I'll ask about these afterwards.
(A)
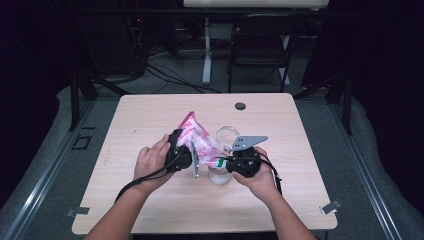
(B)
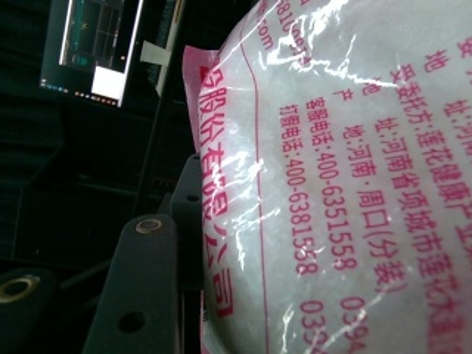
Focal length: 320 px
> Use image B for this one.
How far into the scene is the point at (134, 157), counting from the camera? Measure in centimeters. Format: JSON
{"value_cm": 191}
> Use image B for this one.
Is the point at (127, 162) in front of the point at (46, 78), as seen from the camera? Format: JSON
{"value": false}
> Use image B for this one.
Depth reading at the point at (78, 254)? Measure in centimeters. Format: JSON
{"value_cm": 166}
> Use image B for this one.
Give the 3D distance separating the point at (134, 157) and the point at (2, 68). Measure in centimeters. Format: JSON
{"value_cm": 87}
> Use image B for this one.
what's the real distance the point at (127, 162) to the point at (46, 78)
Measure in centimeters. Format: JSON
{"value_cm": 60}
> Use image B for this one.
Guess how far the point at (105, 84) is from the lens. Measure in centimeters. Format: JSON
{"value_cm": 159}
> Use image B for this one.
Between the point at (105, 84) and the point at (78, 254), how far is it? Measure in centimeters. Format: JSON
{"value_cm": 87}
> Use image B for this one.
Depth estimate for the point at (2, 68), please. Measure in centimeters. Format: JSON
{"value_cm": 181}
